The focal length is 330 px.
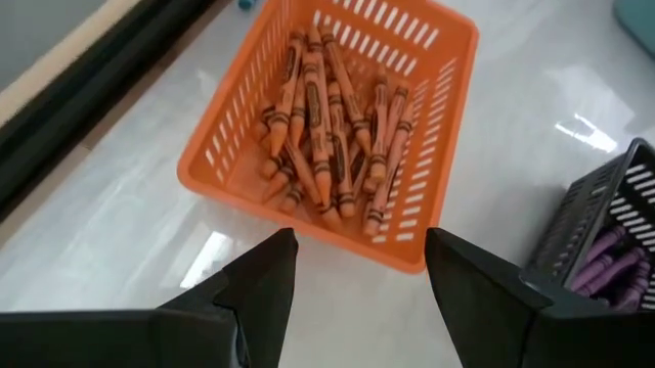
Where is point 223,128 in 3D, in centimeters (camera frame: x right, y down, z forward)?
(-5.1, -2.8, 15.9)

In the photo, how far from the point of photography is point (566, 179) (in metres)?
0.27

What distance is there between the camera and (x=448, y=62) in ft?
0.66

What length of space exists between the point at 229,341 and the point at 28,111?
0.18 m

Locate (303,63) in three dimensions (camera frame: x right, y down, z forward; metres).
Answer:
(-0.017, -0.074, 0.201)

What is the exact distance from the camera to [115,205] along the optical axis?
175 millimetres

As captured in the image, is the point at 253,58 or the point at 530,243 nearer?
the point at 253,58

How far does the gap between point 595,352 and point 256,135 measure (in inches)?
7.06

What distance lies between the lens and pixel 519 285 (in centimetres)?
6.7

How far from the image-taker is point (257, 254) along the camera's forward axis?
0.279 ft

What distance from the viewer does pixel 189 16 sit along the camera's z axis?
0.679ft

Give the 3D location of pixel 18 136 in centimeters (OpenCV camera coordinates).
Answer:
(-15.1, -2.4, 15.9)

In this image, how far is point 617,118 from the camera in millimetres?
303

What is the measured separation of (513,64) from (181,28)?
26.3cm

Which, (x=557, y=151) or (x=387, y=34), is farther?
(x=557, y=151)

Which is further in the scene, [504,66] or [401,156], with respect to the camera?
[504,66]

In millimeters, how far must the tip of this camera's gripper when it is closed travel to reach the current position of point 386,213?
94

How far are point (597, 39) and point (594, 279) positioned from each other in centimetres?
24.4

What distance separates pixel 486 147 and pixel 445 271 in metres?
0.19

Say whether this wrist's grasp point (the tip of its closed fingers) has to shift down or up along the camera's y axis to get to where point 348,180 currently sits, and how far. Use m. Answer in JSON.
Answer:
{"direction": "up", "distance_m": 0.023}

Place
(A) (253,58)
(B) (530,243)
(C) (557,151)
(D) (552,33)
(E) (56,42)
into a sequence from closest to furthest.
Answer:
(A) (253,58), (E) (56,42), (B) (530,243), (C) (557,151), (D) (552,33)

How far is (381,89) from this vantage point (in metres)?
0.21

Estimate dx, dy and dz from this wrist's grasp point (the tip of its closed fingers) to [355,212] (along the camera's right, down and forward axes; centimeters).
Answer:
(0.4, -0.4, 8.5)

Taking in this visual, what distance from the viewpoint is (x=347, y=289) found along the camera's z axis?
19.6cm

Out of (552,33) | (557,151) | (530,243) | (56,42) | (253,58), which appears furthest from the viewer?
(552,33)

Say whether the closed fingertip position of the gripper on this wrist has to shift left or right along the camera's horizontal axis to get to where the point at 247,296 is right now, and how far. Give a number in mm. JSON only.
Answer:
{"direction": "left", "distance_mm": 26}

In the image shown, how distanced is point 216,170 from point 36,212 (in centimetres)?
9.3
